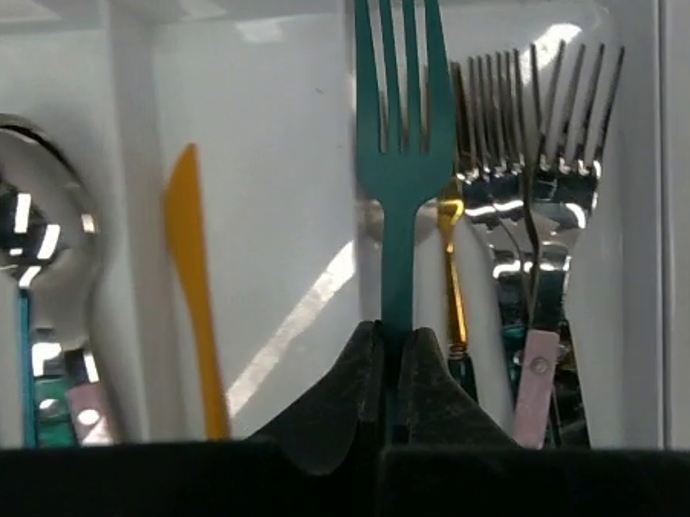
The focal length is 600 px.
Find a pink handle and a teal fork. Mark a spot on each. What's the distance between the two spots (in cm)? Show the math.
Pink handle: at (539, 357), depth: about 21.7 cm
Teal fork: at (404, 165), depth: about 14.1 cm
Difference in the image plane: about 7.3 cm
Depth difference = 21.7 - 14.1 = 7.6 cm
Straight-line distance = sqrt(difference in the image plane^2 + depth difference^2) = sqrt(7.3^2 + 7.6^2) = 10.5 cm
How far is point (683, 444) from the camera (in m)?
0.24
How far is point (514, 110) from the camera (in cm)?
21.7
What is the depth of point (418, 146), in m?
0.14
